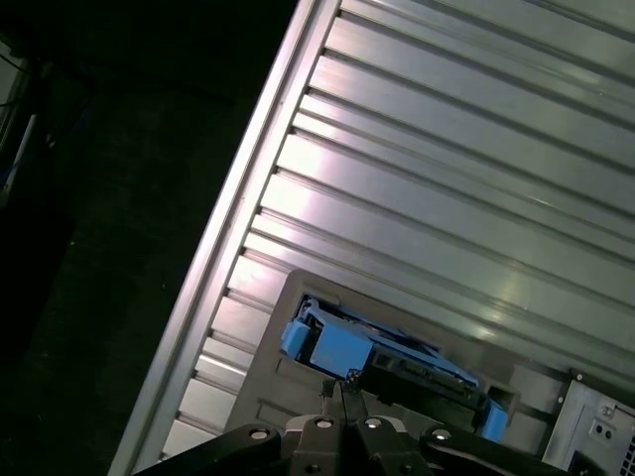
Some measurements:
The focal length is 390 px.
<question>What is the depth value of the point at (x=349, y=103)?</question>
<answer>roughly 36.1 cm</answer>
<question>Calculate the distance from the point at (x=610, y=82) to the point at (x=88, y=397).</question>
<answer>roughly 136.1 cm</answer>
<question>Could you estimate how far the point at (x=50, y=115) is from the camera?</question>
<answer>roughly 115.4 cm</answer>
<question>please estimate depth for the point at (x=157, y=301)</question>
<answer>roughly 114.7 cm</answer>
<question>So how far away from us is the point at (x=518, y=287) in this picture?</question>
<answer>roughly 35.4 cm</answer>
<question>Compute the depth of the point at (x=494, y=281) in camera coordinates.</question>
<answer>roughly 35.5 cm</answer>
